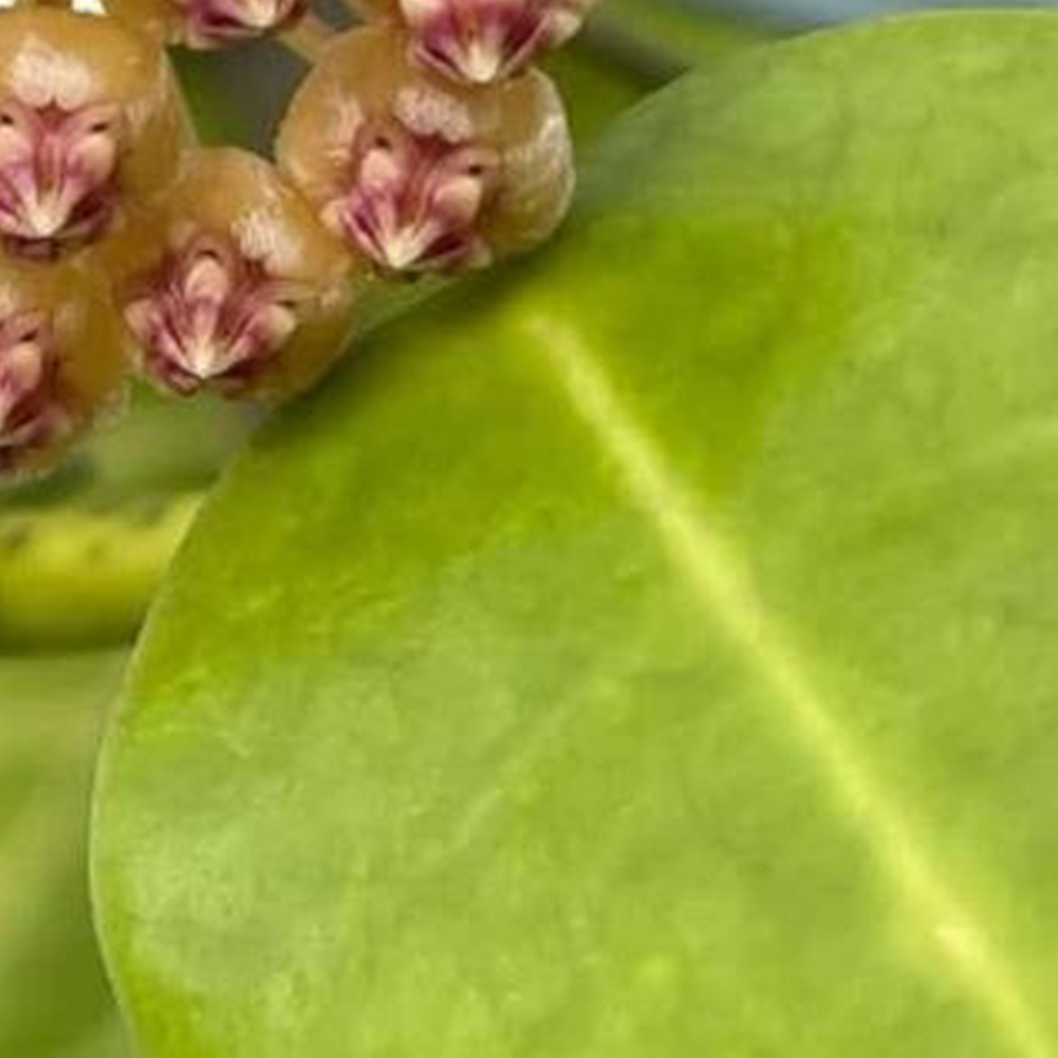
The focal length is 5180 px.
From where this photo was taken, how far away is the hoya flower cluster?
A) 26 centimeters
B) 14 centimeters
C) 49 centimeters
B
So how far away from us is the leaf midrib located at [791, 688] in this picture?
A) 14 centimeters
B) 7 centimeters
A
Find the distance between the hoya flower cluster located at [25, 95] and the leaf midrib located at [791, 688].
A) 5 centimeters
B) 3 centimeters
B
dist point [832, 420] to point [711, 671]? A rough figure will do.
1 centimeter
Estimate depth: point [698, 517].
A) 22 centimeters
B) 14 centimeters
C) 9 centimeters
B
Report the depth value at point [798, 155].
A) 15 centimeters
B) 40 centimeters
C) 25 centimeters
D) 9 centimeters
A
Distance of point [711, 671] from the lens?
A) 29 centimeters
B) 63 centimeters
C) 14 centimeters
D) 134 centimeters
C
